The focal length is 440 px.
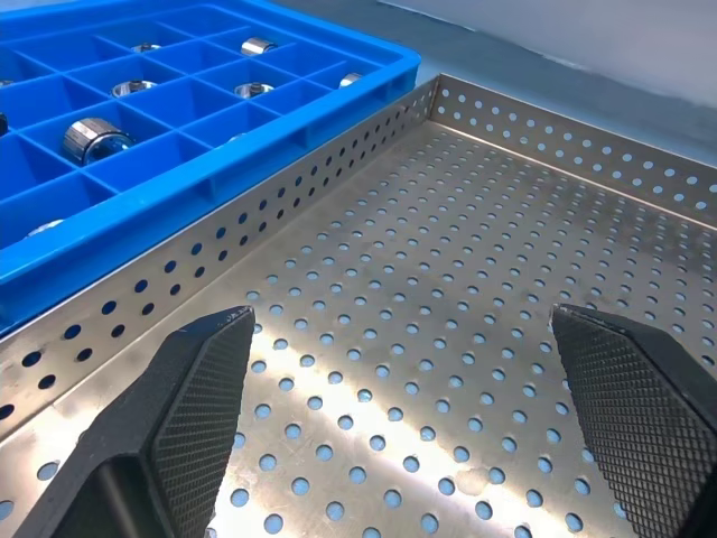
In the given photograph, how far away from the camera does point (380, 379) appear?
0.20m

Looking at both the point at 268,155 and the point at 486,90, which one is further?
the point at 486,90

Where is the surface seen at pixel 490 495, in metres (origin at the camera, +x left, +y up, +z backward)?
(-0.054, -0.090, -0.172)

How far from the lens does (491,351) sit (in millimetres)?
226

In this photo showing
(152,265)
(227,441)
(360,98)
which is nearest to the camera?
(227,441)

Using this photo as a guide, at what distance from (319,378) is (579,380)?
0.13m

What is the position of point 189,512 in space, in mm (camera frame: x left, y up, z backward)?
(25, -37, -66)

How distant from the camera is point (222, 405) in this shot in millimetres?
80

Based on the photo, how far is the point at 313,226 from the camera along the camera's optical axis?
11.01 inches

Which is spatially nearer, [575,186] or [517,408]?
[517,408]

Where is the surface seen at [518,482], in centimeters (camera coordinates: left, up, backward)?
(-6.7, -8.7, -17.7)

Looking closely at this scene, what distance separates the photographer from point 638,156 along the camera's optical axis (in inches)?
13.44

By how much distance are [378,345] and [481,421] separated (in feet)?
0.19

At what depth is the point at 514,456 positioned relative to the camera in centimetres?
18.6

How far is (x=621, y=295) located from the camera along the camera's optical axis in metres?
0.27

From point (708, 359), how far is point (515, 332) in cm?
11.1

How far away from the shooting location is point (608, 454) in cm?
8.0

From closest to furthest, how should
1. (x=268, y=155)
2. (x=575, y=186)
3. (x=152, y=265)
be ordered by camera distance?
(x=152, y=265) → (x=268, y=155) → (x=575, y=186)

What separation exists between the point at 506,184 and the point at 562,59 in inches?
13.00

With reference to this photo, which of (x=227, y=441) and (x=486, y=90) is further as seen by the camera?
(x=486, y=90)

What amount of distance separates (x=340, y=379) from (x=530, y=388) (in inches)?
3.68

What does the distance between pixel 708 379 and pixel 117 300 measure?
19.1cm

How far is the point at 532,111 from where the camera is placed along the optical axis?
0.36 metres
